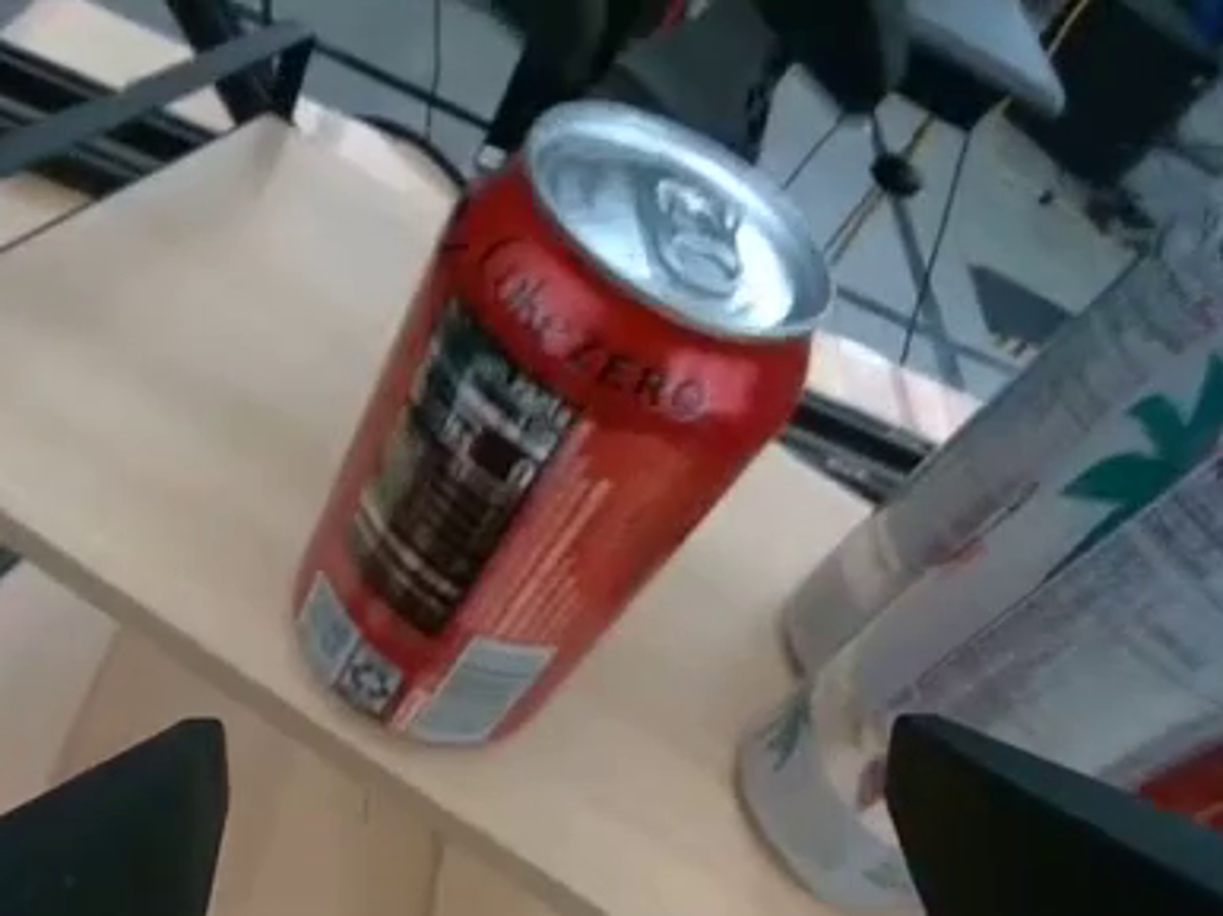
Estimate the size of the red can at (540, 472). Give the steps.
Real size ≈ 13.1 cm
Edges: (409, 737), (709, 136)
Apparent size = √((709 - 409)² + (737 - 136)²) = 672 px
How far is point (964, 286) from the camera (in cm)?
296.6
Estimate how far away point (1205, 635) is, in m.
0.165
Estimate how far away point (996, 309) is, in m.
2.964
